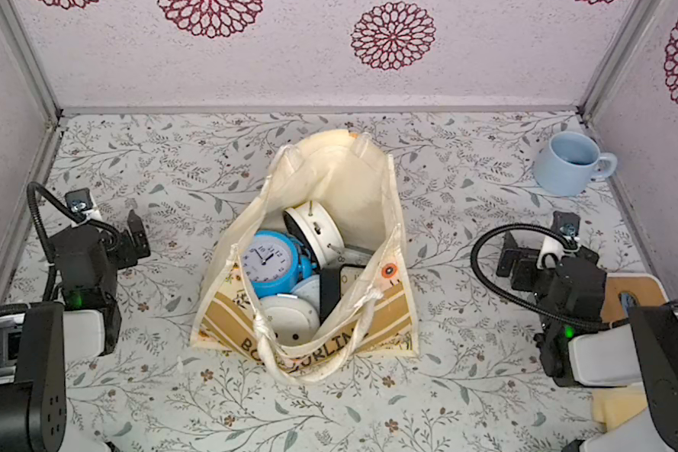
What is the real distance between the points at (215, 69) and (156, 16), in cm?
16.7
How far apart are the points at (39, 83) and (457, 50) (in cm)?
87.2
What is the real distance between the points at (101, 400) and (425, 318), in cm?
52.1
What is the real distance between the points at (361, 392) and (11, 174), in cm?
78.9
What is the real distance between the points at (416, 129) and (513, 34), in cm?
27.0
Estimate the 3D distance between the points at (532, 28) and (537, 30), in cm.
1.2
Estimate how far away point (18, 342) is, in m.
0.52
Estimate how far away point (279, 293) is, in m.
0.82
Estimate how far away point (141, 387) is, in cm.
86.2
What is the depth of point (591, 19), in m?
1.11
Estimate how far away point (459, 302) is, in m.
0.95
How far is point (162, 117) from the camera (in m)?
1.23
